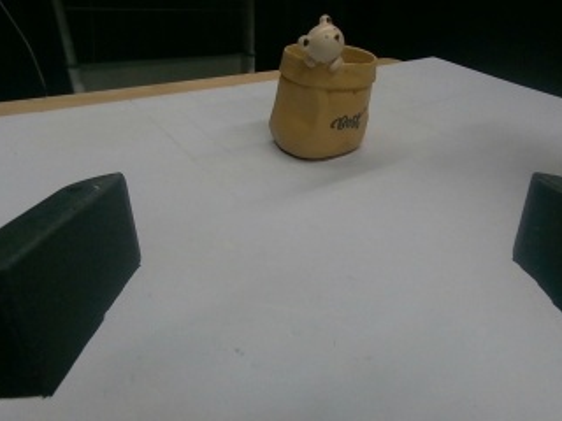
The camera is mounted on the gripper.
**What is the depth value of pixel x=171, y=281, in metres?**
about 0.199 metres

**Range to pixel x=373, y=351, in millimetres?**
about 168 millimetres

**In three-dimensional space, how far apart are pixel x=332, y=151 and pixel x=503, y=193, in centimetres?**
about 14.0 centimetres

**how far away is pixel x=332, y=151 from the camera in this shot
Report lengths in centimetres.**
about 31.3 centimetres

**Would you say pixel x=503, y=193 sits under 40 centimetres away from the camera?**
yes

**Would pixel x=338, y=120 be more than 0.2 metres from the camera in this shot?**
yes

